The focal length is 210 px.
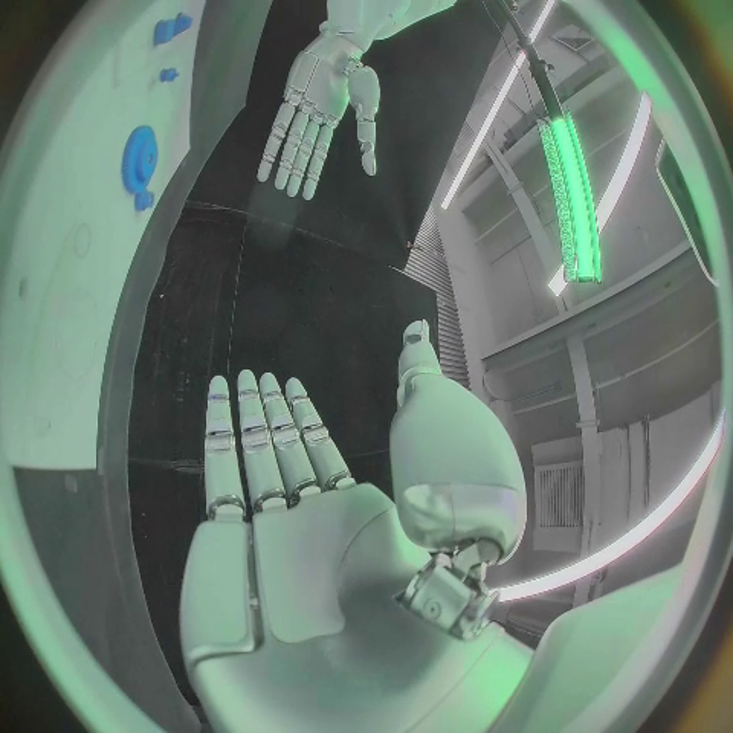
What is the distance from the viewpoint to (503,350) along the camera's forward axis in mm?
1739

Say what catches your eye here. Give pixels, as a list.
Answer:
- gear (139,161)

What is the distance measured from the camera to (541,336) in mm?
1426
